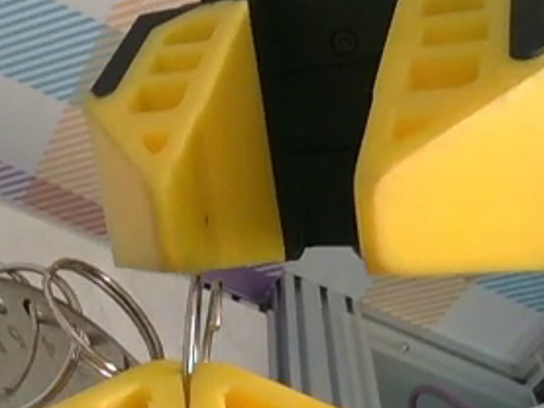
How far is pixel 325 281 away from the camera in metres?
0.80

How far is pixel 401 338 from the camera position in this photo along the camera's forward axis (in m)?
0.80

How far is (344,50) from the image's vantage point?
0.573 ft

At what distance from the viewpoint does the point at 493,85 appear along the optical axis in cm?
11.0

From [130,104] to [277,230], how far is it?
1.97 inches

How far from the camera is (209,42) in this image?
14.5cm

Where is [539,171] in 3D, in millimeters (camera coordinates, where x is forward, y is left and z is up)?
(113, -37, 5)

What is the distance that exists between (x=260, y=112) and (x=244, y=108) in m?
0.01

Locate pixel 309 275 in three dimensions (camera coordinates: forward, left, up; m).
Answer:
(0.799, -0.036, -0.070)

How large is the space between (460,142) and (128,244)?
5.6cm

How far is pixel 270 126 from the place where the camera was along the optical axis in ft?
0.55

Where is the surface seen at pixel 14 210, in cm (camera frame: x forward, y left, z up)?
(65.2, 22.2, -0.6)

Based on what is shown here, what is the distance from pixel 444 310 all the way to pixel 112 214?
730mm

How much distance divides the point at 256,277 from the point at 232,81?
650 mm

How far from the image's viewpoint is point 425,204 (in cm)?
10.5

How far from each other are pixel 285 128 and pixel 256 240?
0.04 m

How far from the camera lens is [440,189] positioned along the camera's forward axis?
106 millimetres

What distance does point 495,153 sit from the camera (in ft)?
0.36
